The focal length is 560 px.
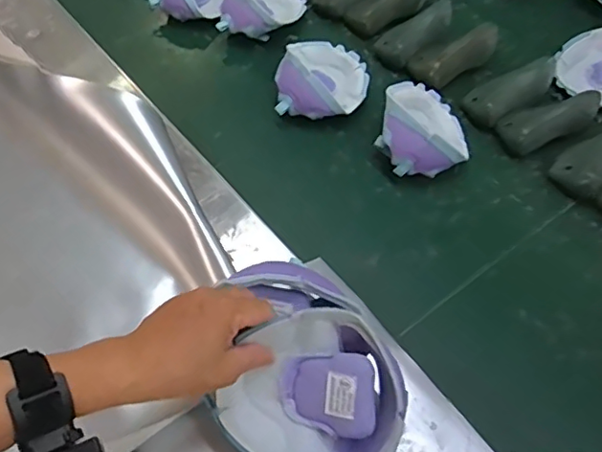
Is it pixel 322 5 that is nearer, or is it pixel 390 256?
pixel 390 256

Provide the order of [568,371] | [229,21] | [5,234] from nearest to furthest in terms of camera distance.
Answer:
1. [568,371]
2. [5,234]
3. [229,21]

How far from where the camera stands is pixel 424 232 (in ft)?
2.185

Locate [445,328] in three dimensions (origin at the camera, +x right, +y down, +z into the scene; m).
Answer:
(0.151, 0.108, 0.601)

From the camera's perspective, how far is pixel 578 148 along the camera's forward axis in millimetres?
722

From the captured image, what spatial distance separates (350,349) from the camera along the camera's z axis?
0.475 m

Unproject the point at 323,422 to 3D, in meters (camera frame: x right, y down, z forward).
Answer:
(0.018, 0.161, 0.464)

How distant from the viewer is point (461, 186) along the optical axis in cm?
71.3

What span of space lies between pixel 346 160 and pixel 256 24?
0.888ft

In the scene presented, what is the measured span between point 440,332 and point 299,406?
0.652 ft

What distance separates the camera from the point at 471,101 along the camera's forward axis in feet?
2.535

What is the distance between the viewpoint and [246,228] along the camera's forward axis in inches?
24.86

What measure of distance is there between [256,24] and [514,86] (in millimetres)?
376

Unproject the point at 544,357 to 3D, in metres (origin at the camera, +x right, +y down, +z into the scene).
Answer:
(0.252, 0.137, 0.601)

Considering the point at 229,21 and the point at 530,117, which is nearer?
the point at 530,117

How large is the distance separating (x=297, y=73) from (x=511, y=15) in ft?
1.340

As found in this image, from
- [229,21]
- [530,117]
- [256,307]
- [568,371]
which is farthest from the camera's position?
[229,21]

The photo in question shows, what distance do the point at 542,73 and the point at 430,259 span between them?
323mm

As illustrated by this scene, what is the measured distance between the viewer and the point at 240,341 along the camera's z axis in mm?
469

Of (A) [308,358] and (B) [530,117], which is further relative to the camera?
(B) [530,117]

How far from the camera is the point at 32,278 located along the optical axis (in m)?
0.624

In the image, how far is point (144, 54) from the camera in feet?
2.902

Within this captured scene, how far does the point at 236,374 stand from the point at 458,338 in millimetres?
274
